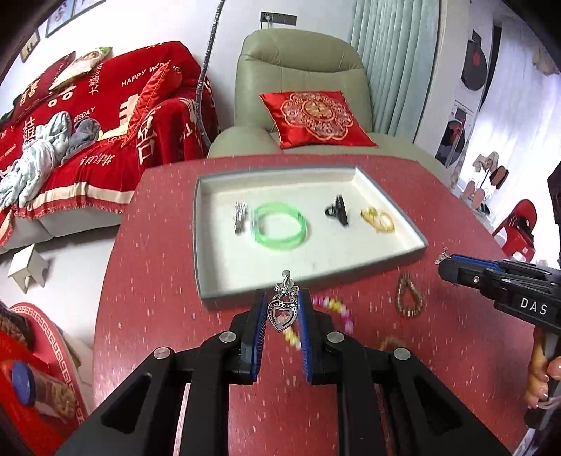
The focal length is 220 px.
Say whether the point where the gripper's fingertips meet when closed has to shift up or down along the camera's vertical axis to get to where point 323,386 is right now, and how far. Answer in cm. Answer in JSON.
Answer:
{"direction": "down", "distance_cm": 9.7}

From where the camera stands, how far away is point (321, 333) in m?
0.083

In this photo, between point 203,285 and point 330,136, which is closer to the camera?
point 203,285

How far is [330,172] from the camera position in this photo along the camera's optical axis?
1.224ft

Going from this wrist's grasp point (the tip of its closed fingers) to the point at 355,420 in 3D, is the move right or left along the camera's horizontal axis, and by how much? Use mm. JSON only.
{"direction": "right", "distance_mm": 19}

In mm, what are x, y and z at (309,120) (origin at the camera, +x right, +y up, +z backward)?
(103, 466, -749)

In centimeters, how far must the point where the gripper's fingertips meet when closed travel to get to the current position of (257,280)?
10.6

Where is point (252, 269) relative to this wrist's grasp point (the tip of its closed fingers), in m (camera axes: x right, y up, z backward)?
(-0.034, 0.002, -0.112)

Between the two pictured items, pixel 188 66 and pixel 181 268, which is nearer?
pixel 181 268

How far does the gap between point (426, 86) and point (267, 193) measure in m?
1.157

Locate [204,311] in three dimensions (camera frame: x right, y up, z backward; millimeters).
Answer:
(-81, -73, -204)

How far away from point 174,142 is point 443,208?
0.811 metres

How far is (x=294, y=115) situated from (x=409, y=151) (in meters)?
0.529

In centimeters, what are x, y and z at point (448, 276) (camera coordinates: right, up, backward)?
(13.7, -3.0, -14.0)

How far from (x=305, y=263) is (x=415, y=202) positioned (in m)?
0.305

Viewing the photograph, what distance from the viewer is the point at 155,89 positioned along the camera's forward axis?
59.3 cm

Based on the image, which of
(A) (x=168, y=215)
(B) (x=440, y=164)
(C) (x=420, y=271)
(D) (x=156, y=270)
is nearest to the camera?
(D) (x=156, y=270)

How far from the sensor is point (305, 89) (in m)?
0.897

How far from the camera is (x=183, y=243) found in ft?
0.869

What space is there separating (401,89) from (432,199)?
0.897 m

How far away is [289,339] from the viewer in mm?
189

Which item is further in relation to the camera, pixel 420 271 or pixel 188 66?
pixel 188 66

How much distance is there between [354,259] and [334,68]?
1.175m

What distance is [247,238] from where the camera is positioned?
0.897 ft

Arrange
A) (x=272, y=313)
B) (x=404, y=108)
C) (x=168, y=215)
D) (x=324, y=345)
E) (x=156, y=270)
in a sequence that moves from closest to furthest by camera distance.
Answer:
(x=324, y=345), (x=272, y=313), (x=156, y=270), (x=168, y=215), (x=404, y=108)

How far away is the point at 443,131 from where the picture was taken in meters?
0.975

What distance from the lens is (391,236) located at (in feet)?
0.989
